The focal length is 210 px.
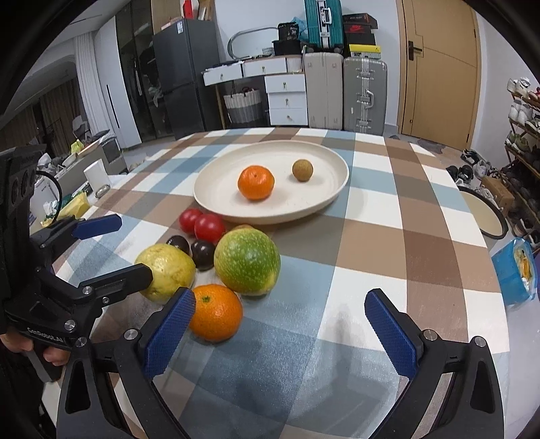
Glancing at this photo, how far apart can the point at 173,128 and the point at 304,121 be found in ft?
5.09

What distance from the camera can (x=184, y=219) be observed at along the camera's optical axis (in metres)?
0.20

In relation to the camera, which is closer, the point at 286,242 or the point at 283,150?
the point at 286,242

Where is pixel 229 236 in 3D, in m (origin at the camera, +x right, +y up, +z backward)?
(-0.035, -0.002, -0.142)

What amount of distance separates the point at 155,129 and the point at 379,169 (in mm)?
2915

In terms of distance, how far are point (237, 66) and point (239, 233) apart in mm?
1901

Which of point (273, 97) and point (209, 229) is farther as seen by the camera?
point (273, 97)

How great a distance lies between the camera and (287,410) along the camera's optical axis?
0.09 meters

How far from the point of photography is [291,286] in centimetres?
16.2

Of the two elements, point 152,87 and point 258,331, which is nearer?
point 258,331

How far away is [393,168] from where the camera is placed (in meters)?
0.29

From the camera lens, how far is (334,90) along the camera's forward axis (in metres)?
1.31

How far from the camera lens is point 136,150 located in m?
2.39

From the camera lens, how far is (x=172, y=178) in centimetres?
33.4

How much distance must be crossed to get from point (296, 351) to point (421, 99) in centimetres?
235.3

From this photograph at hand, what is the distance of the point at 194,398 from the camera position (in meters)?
0.10

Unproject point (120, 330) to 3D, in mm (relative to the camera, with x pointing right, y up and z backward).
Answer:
(-147, -90, -134)
